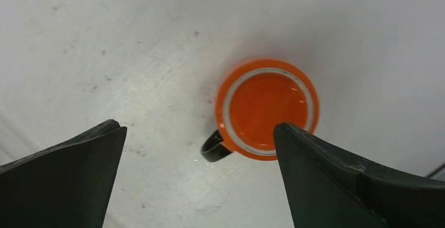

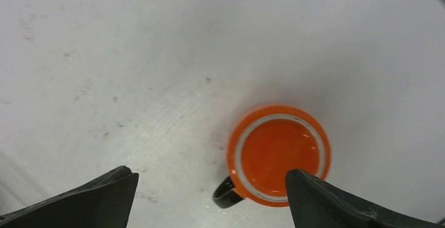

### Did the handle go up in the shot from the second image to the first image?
yes

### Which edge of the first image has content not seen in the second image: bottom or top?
bottom

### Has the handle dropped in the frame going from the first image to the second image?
yes

